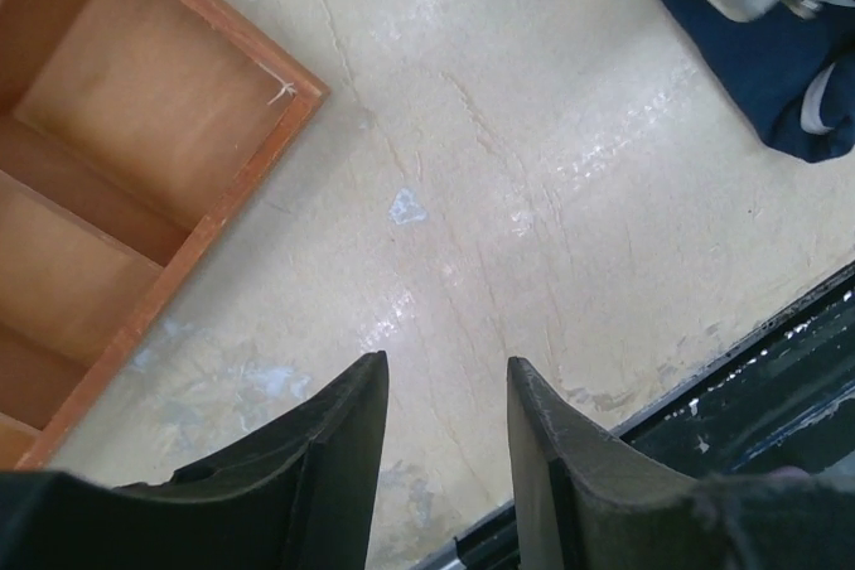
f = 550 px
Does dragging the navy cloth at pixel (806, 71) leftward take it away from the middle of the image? No
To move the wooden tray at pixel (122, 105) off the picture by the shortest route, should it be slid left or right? Left
